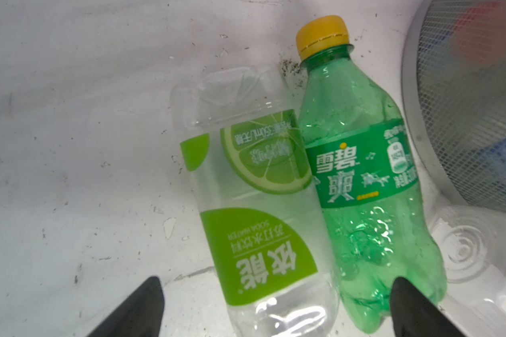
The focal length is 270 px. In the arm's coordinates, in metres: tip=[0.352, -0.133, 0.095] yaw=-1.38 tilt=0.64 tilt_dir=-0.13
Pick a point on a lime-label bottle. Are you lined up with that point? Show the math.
Lime-label bottle: pixel (256, 220)
Spot straight below the gripper: (264, 273)
Gap right in the picture ≈ -0.003 m
Gap up in the picture ≈ 0.021 m
Picture right, in the arm's axes = (cos(yaw), sin(yaw)) = (cos(-1.38), sin(-1.38)) = (0.190, -0.982)
Picture up, in the arm's axes = (-sin(yaw), cos(yaw)) = (0.982, 0.190)
Move = gap right × picture right + gap up × picture up = -0.003 × (0.190, -0.982) + 0.021 × (0.982, 0.190) = (0.020, 0.007) m
New position = tip + move = (0.352, -0.133) + (0.020, 0.007) = (0.372, -0.126) m
Distance to move = √(0.020² + 0.007²) = 0.021 m
Lined up (within 0.02 m)? 0.021 ≥ 0.02, so no
